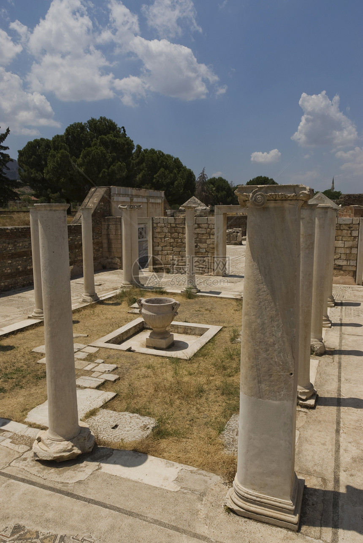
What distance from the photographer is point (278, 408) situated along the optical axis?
2967 millimetres

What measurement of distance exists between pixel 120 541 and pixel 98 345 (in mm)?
5043

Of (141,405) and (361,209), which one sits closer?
(141,405)

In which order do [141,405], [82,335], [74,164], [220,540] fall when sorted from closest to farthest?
1. [220,540]
2. [141,405]
3. [82,335]
4. [74,164]

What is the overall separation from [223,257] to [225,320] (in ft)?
22.6

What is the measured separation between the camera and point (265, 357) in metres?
2.94

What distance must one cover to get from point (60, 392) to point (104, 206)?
1515 centimetres

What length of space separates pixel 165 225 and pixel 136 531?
49.1ft

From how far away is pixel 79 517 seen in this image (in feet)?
10.6

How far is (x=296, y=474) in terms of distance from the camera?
378 centimetres

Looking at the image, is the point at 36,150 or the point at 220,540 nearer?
the point at 220,540

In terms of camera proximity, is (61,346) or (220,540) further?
(61,346)

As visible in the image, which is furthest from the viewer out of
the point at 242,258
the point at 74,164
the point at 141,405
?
the point at 74,164

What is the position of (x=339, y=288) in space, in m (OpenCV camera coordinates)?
(5.78, 0.62, 13.57)

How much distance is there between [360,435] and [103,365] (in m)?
4.27

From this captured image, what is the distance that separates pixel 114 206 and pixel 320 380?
1495 centimetres

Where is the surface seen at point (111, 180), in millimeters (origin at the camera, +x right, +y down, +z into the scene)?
(-5768, -7483, 30484)

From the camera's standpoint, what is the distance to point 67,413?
4.14 metres

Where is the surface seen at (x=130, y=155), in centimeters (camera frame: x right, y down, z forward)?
(-458, -1036, 3316)

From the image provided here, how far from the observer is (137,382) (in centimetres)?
614

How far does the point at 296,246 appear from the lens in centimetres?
286

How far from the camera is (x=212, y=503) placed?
336cm

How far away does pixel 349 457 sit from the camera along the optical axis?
409 cm
